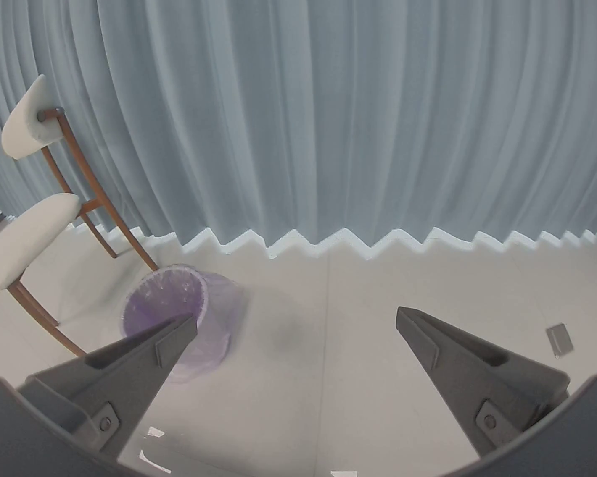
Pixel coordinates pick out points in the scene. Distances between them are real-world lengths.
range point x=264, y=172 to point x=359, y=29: 0.480m
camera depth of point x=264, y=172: 0.663m
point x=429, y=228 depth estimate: 0.710m
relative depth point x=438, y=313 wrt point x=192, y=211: -0.280m
